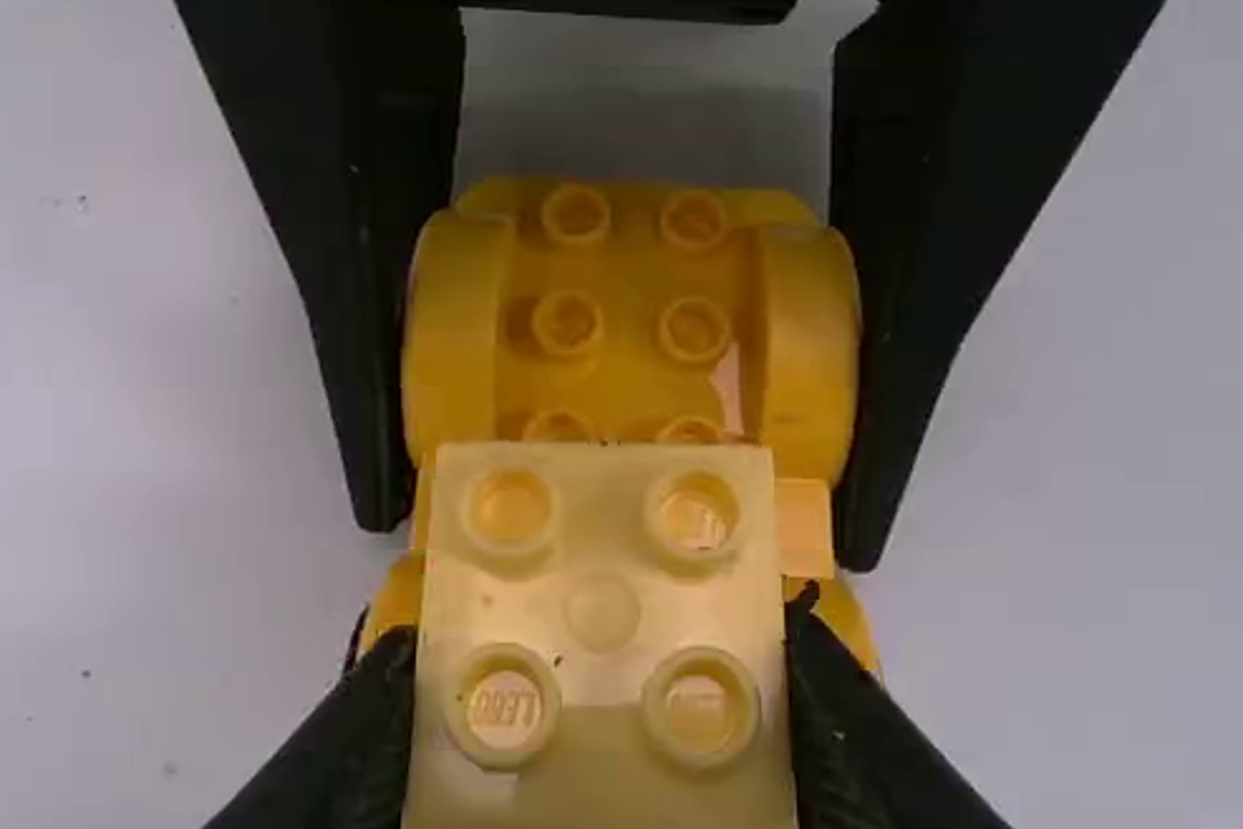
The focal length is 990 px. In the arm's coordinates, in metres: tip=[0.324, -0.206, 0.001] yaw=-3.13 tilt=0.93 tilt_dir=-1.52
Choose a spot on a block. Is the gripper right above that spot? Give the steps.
Block: pixel (601, 800)
Going straight down, the gripper lands at: (603, 673)
Gap right in the picture ~ 0.000 m
Gap up in the picture ~ -0.011 m
Picture right, in the arm's axes = (cos(yaw), sin(yaw)) = (cos(-3.13), sin(-3.13)) = (-1.000, -0.012)
Picture up, in the arm's axes = (-sin(yaw), cos(yaw)) = (0.012, -1.000)
Move = gap right * picture right + gap up * picture up = 0.000 * (-1.000, -0.012) + (-0.011) * (0.012, -1.000) = (0.000, 0.011) m
New position = tip + move = (0.324, -0.206) + (0.000, 0.011) = (0.324, -0.195) m
Distance to move = sqrt(0.000**2 + 0.011**2) = 0.011 m
Lined up (within 0.02 m)? 0.011 < 0.02, so yes
